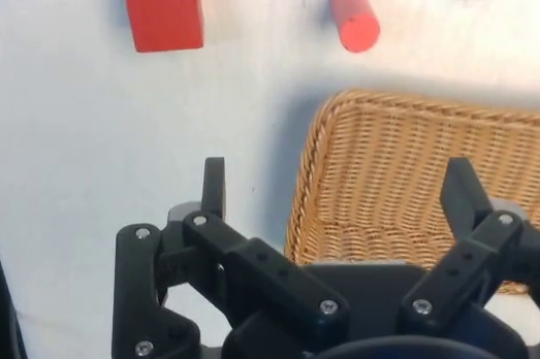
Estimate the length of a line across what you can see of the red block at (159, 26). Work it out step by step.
True size ≈ 4.9 cm
Edges: (131, 26), (202, 26)
Apparent size = 202 − 131 = 71 px
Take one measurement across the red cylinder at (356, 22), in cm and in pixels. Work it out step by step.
True size ≈ 2.6 cm
Edges: (338, 28), (376, 17)
Apparent size = √((376 − 338)² + (28 − 17)²) = 40 px
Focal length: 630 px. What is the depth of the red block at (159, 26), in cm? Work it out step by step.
Depth = focal length × true size ÷ apparent size = 630 × 4.9 ÷ 71 = 43.5 cm
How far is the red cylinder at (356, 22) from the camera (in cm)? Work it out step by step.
Depth = focal length × true size ÷ apparent size = 630 × 2.6 ÷ 40 = 41.0 cm
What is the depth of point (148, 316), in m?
0.150
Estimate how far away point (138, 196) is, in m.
0.597
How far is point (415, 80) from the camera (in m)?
0.530
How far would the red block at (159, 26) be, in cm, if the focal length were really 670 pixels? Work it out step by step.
Depth = focal length × true size ÷ apparent size = 670 × 4.9 ÷ 71 = 46.2 cm
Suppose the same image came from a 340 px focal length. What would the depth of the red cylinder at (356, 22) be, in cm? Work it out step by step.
Depth = focal length × true size ÷ apparent size = 340 × 2.6 ÷ 40 = 22.1 cm
